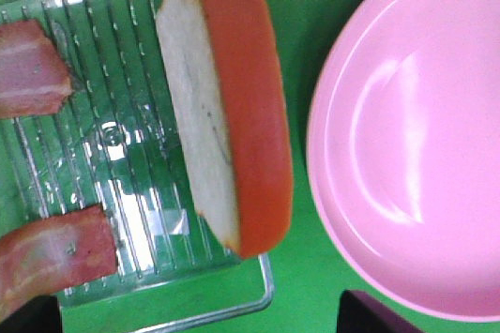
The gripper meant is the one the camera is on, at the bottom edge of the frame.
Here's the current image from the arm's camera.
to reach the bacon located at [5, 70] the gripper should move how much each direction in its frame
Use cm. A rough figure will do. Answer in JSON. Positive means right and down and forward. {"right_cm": -10, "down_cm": -5, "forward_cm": 16}
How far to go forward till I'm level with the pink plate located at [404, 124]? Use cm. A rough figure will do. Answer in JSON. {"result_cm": 16}
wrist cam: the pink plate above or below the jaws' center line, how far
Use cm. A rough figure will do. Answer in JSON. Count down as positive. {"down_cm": -2}
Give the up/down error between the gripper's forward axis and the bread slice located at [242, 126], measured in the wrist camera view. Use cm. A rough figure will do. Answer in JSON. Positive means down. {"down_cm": -5}
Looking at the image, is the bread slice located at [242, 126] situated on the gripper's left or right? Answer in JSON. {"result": "right"}
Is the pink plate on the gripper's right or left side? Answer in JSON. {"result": "right"}
